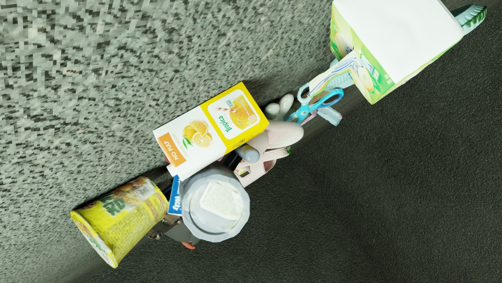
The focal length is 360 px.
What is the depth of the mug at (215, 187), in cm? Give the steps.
Edge pixels: (236, 149), (235, 235)
Real span ~ 10.9 cm
Apparent span = sqrt((236 - 235)**2 + (235 - 149)**2) = 86 px
Distance from the camera = focal length * real span / apparent span = 360 * 10.9 / 86 = 45.6 cm
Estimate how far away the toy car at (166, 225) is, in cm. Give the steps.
Edge pixels: (148, 237), (179, 215)
Real span ~ 7.4 cm
Apparent span = sqrt((179 - 148)**2 + (237 - 215)**2) = 38 px
Distance from the camera = focal length * real span / apparent span = 360 * 7.4 / 38 = 70.1 cm
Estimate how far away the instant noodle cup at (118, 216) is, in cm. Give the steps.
Edge pixels: (89, 243), (157, 186)
Real span ~ 12.6 cm
Apparent span = sqrt((157 - 89)**2 + (243 - 186)**2) = 89 px
Distance from the camera = focal length * real span / apparent span = 360 * 12.6 / 89 = 51.0 cm
